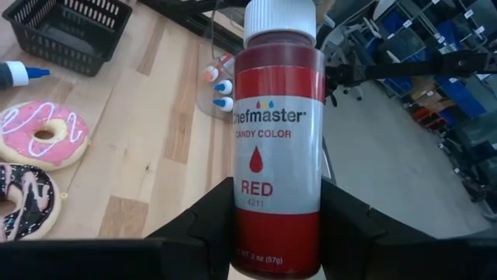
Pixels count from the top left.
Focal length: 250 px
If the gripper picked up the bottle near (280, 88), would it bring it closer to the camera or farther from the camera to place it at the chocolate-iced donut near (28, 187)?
farther
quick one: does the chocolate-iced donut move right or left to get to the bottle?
right
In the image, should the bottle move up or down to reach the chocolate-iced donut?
down
